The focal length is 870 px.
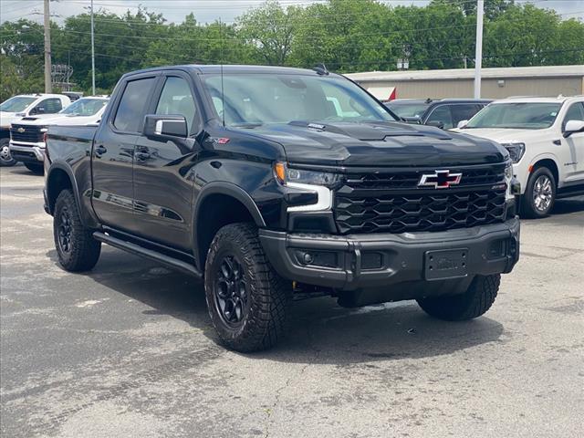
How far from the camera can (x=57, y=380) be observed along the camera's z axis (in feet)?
17.9

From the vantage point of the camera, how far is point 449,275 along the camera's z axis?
5371 mm

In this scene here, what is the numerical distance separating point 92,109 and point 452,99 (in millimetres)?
8242

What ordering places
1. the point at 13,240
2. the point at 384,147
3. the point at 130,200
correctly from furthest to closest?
1. the point at 13,240
2. the point at 130,200
3. the point at 384,147

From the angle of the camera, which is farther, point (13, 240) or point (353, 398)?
point (13, 240)

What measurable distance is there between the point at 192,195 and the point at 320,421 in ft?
7.25

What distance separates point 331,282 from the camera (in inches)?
205

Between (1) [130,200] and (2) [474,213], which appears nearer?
(2) [474,213]

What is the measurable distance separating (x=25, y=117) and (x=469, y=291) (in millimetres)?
16889

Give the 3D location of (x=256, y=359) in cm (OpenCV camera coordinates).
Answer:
(-23, 93, 569)

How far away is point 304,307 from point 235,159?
1831 mm

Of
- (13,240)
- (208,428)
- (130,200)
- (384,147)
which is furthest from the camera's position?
(13,240)

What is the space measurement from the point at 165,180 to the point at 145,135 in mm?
378

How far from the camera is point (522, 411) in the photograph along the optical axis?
4.62 m

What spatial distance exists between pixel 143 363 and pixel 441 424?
7.08 ft

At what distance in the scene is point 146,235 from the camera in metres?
7.11

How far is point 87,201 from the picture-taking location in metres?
8.11

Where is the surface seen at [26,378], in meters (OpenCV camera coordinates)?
(-1.70, 1.02, 5.54)

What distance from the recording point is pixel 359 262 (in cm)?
516

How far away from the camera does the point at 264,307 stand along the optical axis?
17.9 ft

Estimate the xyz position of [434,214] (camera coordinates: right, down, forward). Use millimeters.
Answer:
(903, -26, 5473)

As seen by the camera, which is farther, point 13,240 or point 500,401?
point 13,240

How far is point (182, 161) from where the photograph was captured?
6.37 metres
